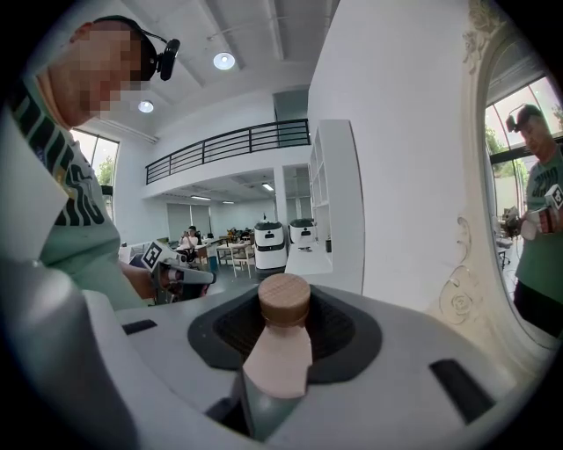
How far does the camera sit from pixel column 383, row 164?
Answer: 0.561 m
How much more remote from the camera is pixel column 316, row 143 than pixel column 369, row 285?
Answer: 0.308 m
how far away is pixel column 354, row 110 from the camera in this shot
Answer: 0.695 m
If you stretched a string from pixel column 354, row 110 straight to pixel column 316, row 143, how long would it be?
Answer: 0.467 m
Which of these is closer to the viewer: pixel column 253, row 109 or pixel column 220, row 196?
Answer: pixel column 253, row 109
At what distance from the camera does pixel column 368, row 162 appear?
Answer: 0.711 m
